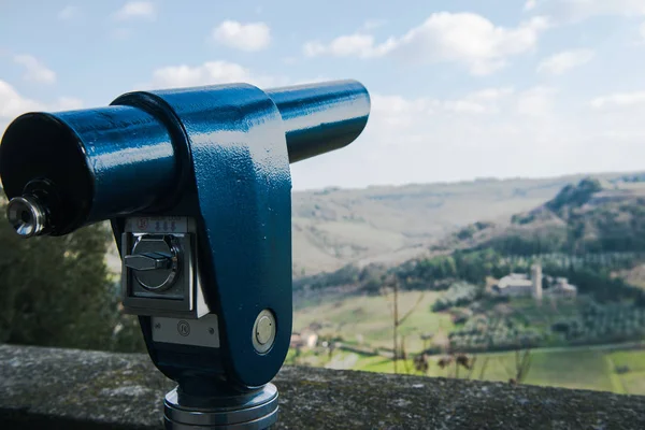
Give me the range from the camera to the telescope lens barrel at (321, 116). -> Its depth is about 61.7in.
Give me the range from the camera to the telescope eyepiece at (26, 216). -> Its depth is about 48.0in.
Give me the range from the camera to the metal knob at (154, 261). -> Its depth is about 50.0in.
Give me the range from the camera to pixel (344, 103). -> Its depth is about 64.6in.
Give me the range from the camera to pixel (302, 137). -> Its depth is about 60.0in.
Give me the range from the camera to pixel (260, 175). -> Its depth is about 53.6in.
